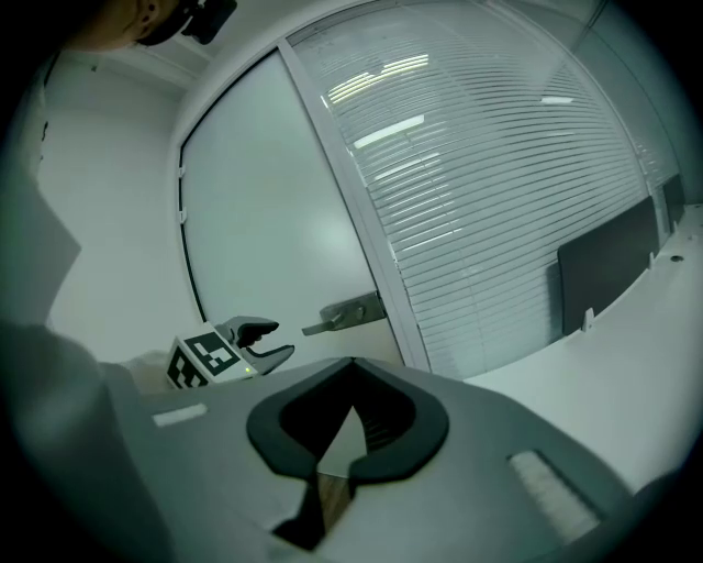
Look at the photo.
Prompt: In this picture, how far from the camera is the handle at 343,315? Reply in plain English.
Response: The camera is 17.4 inches from the handle at 343,315.

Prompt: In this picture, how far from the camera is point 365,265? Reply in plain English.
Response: The camera is 16.2 inches from point 365,265.

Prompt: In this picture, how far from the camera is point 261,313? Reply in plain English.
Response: The camera is 21.0 inches from point 261,313.

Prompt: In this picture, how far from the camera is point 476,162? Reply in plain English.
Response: The camera is 11.4 inches from point 476,162.

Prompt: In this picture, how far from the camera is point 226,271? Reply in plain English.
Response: The camera is 22.1 inches from point 226,271.

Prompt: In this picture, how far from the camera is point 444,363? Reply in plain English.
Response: The camera is 15.0 inches from point 444,363.

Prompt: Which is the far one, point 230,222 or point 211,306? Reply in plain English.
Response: It would be point 211,306.

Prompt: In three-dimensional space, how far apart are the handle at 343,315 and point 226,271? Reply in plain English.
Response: Roughly 19.8 inches.

